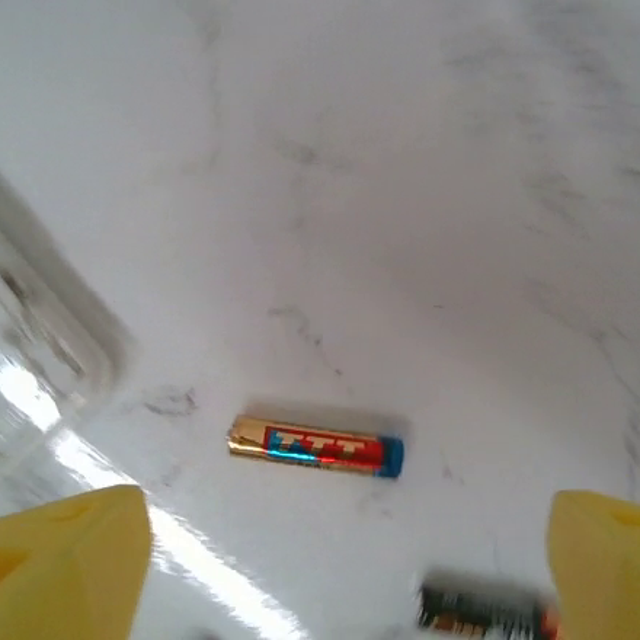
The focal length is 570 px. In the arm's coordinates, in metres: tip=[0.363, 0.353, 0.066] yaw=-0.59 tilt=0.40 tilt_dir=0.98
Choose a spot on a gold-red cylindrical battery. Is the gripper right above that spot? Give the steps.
Gold-red cylindrical battery: pixel (314, 445)
Going straight down, the gripper lands at: (350, 441)
Error right in the picture ≈ -0.009 m
Error up in the picture ≈ -0.001 m
Picture right, in the arm's axes = (cos(yaw), sin(yaw)) = (cos(-0.59), sin(-0.59)) = (0.831, -0.556)
Picture up, in the arm's axes = (-sin(yaw), cos(yaw)) = (0.556, 0.831)
Move = error right × picture right + error up × picture up = -0.009 × (0.831, -0.556) + (-0.001) × (0.556, 0.831) = (-0.008, 0.004) m
Goal = tip + move = (0.363, 0.353) + (-0.008, 0.004) = (0.355, 0.357) m
Distance to move = √((-0.008)² + 0.004²) = 0.009 m
Lined up (within 0.02 m)? 0.009 < 0.02, so yes
